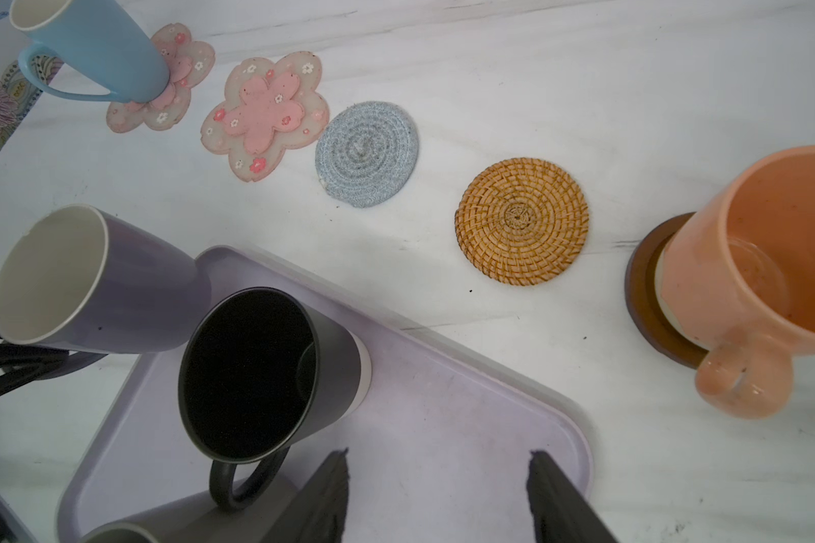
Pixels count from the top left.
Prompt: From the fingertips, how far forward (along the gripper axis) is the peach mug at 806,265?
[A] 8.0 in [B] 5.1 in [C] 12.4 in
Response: B

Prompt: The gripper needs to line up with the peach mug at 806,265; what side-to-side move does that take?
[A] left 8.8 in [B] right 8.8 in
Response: B

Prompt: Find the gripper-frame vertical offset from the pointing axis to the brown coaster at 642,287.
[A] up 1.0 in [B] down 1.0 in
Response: B

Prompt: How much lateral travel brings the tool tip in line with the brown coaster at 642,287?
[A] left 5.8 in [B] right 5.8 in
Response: B

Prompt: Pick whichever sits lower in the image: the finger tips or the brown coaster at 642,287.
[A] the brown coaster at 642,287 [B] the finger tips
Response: B

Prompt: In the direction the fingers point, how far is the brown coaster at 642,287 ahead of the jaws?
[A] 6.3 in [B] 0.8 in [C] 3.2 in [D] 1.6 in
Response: A

